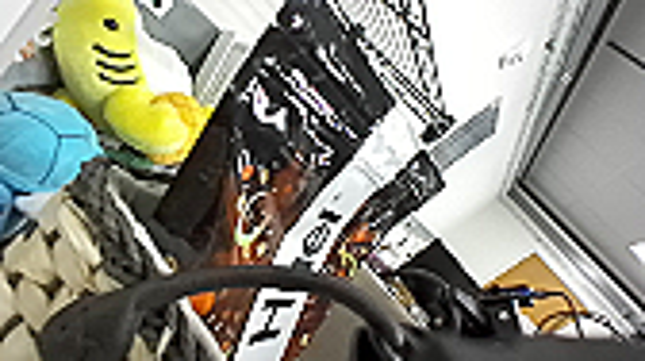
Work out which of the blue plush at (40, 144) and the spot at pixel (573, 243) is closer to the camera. blue plush at (40, 144)
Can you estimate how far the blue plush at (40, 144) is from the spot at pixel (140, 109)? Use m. 0.16
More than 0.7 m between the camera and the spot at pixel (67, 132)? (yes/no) no
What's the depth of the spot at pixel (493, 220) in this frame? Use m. 3.92
